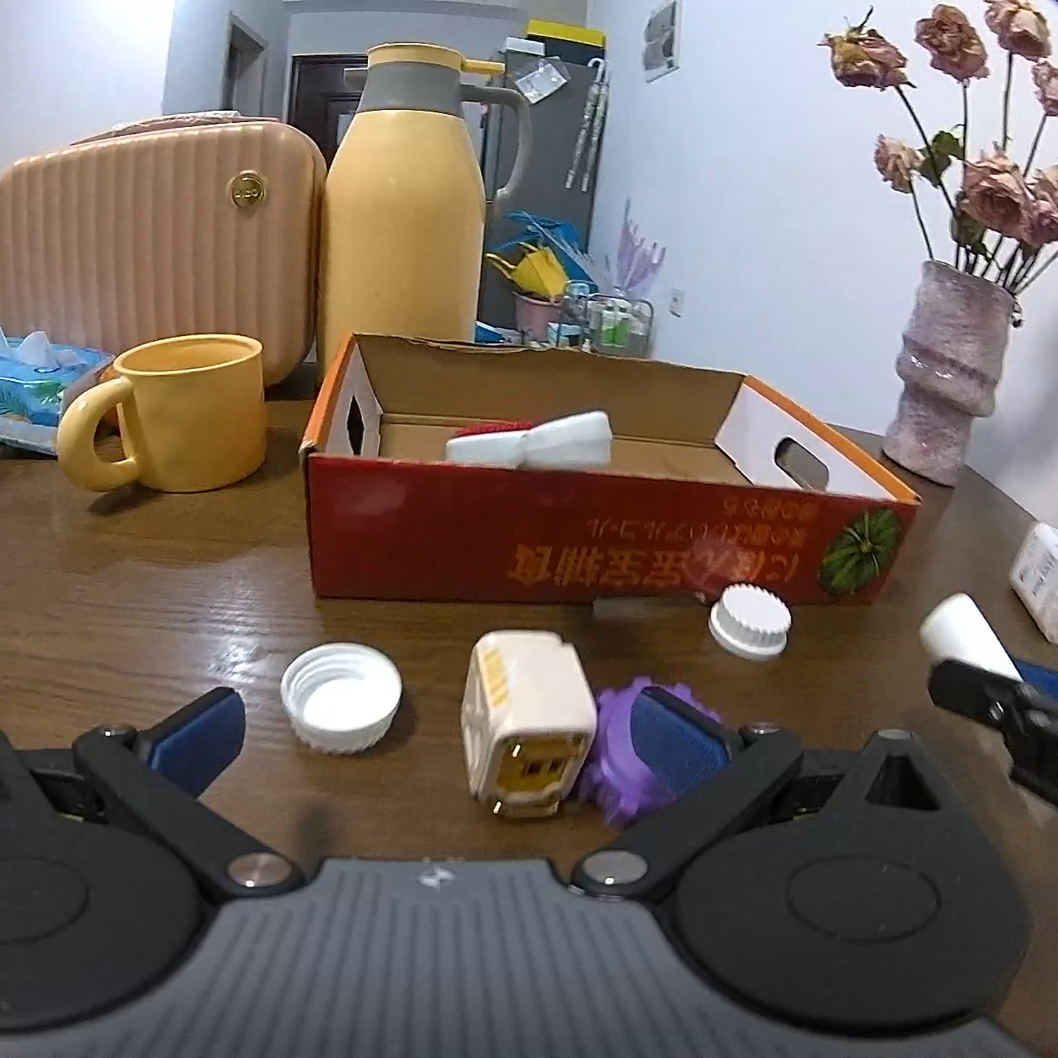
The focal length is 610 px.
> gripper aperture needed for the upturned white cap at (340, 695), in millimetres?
roughly 41 millimetres
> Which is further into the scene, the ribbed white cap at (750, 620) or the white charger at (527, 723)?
That would be the ribbed white cap.
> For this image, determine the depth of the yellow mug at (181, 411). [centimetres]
The yellow mug at (181, 411) sits about 31.9 centimetres away.
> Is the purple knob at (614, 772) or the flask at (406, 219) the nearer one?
The purple knob is the nearer one.
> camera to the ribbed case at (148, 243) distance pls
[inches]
That's 16.1 inches.
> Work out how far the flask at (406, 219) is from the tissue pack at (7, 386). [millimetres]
About 325 millimetres, straight-line.
